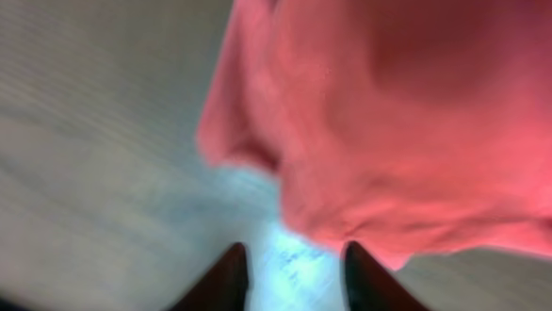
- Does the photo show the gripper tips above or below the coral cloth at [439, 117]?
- below
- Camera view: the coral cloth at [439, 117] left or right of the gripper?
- right
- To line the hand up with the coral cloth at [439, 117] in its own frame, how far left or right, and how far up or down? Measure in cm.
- 7.0 centimeters to the right and 2.1 centimeters up
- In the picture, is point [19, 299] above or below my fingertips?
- below
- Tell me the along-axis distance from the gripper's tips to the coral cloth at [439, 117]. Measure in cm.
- about 6.9 centimeters
